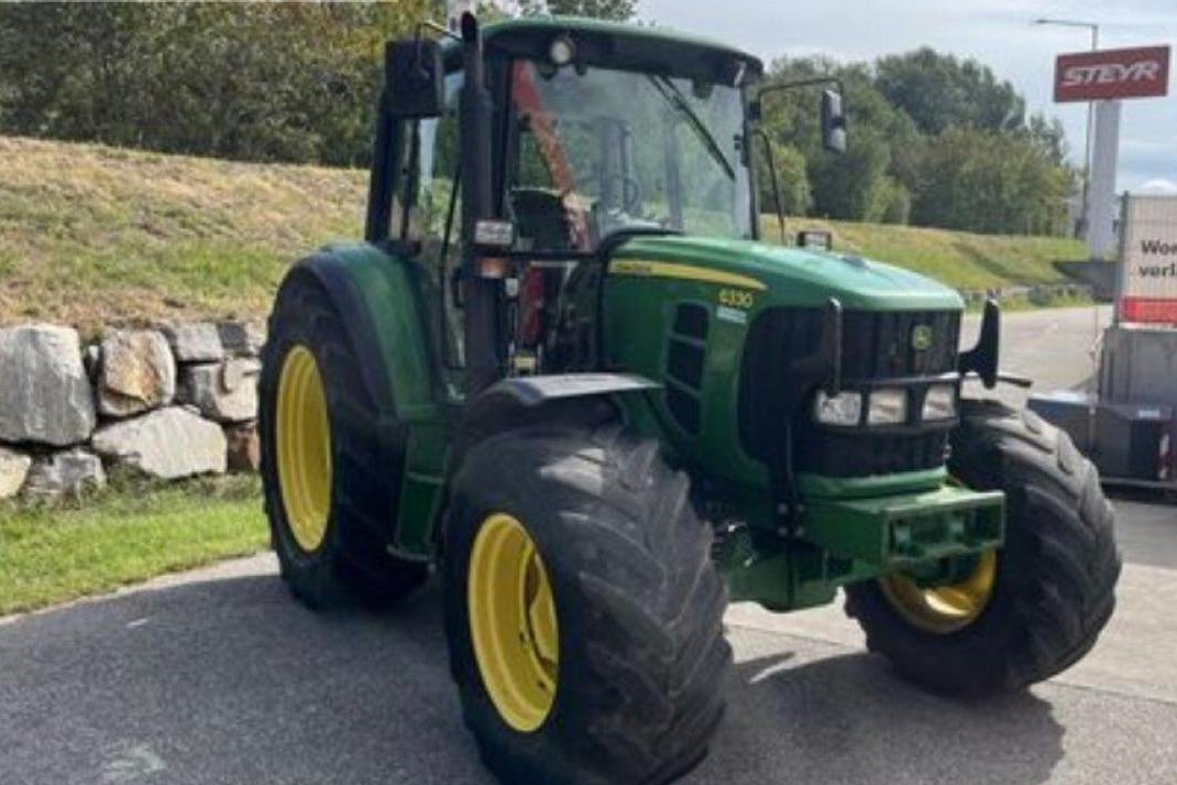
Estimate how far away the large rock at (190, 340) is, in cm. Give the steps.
Endpoints: (168, 343), (222, 343)
Actual size ≈ 33.2 cm
Apparent size = 222 - 168 = 54 px
Focal length ≈ 1260 px
Depth = focal length × actual size / apparent size = 1260 × 33.2 / 54 = 774.7 cm
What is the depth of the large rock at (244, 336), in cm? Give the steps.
Endpoints: (219, 335), (265, 335)
Actual size ≈ 29.2 cm
Apparent size = 265 - 219 = 46 px
Depth = focal length × actual size / apparent size = 1260 × 29.2 / 46 = 799.8 cm
